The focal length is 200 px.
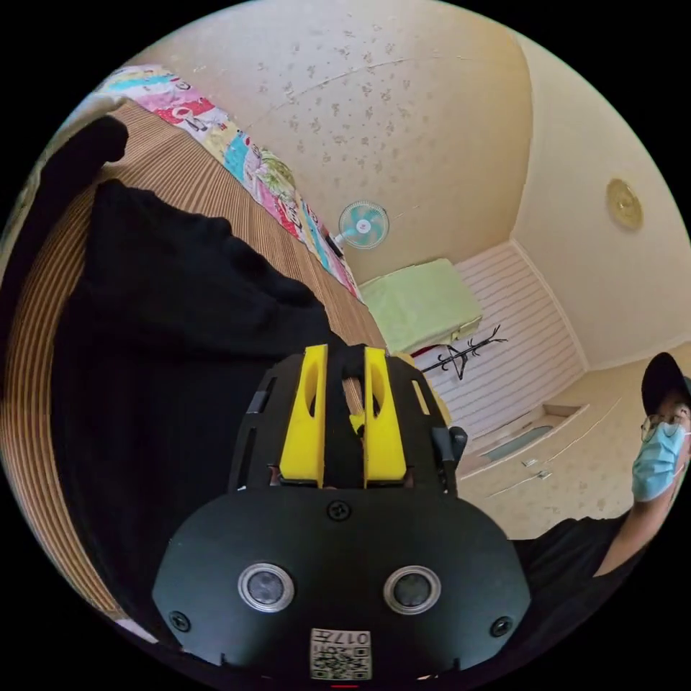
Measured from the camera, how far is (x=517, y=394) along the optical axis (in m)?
2.029

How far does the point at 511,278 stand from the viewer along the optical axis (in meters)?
2.152

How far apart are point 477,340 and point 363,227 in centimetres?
192.3

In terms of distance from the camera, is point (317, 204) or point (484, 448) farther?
point (484, 448)

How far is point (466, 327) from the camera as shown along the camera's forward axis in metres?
2.170

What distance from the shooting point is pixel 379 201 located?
1430mm

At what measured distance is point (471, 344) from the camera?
7.405 ft

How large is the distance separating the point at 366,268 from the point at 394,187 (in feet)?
3.072

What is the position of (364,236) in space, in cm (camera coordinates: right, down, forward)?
(11.3, -85.0, 136.6)

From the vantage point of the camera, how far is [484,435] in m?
2.143

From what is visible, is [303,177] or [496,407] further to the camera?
[496,407]

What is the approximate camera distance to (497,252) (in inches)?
88.32

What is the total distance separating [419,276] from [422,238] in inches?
18.41

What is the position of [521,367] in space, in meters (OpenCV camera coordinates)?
(2.193, 0.204, 2.037)

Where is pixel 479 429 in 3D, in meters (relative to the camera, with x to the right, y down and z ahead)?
(1.656, 0.994, 2.180)

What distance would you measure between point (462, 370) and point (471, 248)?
163.7cm

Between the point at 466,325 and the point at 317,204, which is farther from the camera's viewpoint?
the point at 466,325

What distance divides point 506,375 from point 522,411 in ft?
1.793

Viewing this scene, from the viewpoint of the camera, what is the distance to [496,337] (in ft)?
7.151

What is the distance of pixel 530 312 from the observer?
6.651ft

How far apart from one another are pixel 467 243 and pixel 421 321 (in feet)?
4.184
